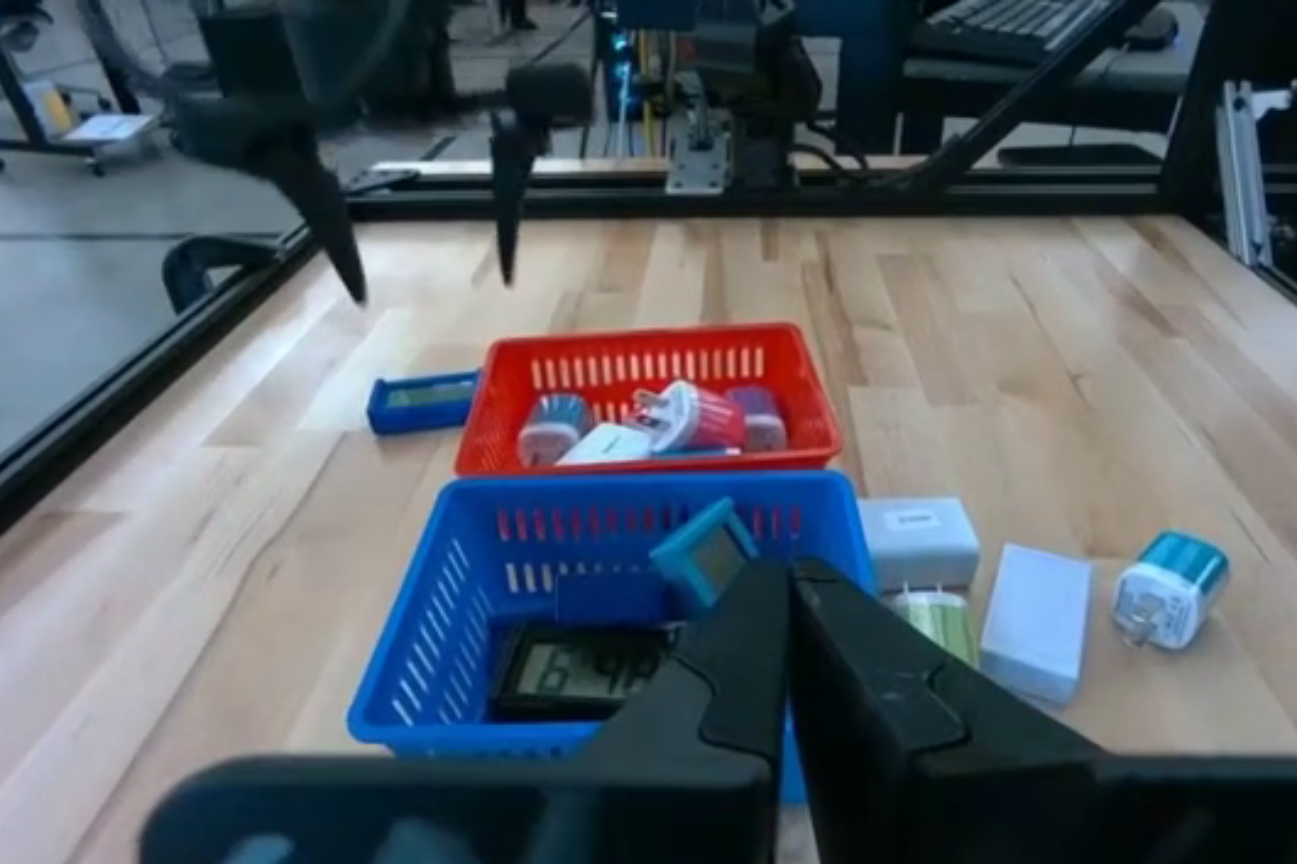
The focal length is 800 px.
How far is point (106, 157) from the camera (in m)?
3.405
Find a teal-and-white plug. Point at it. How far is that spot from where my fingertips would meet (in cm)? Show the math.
Where the fingertips would meet: at (787, 586), depth ≈ 11.0 cm
Teal-and-white plug: at (1170, 588), depth ≈ 28.8 cm
Ahead = object depth - fingertip depth = 28.8 - 11.0 = 17.8 cm
Right of the fingertips ≈ 15.7 cm
Down from the fingertips ≈ 3.2 cm
Distance = √(ahead² + right² + down²) = √(17.8² + 15.7² + 3.2²) = 23.9 cm
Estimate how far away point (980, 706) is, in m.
0.065
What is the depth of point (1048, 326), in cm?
51.1
